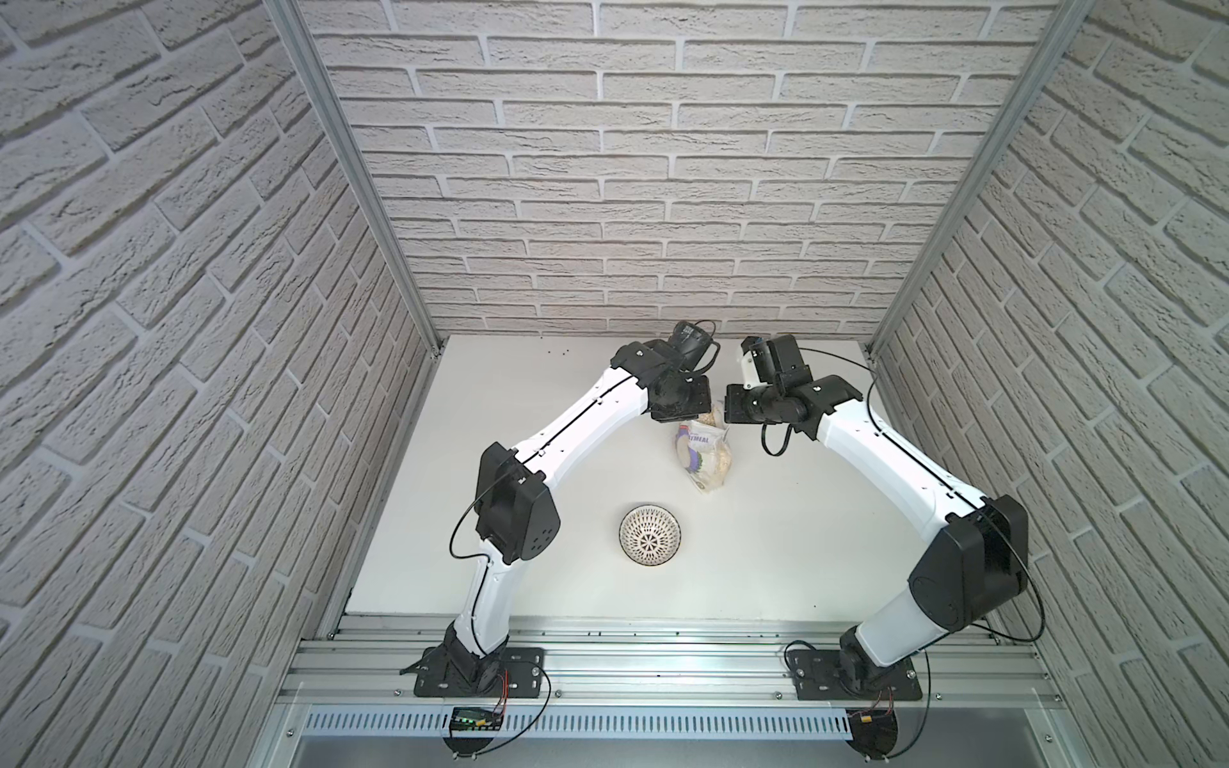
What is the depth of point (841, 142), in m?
0.870
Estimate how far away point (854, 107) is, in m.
0.822
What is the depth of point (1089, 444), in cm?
67.8
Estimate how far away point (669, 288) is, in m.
1.125
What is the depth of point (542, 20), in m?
0.722
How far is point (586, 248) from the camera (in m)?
1.040
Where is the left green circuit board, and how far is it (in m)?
(462, 719), 0.733 m
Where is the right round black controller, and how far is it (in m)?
(874, 731), 0.702 m
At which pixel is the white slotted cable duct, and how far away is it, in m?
(430, 723), 0.710 m
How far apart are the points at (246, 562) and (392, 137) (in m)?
0.750
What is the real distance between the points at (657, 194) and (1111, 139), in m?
0.688
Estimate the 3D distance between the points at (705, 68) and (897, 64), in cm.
31.8
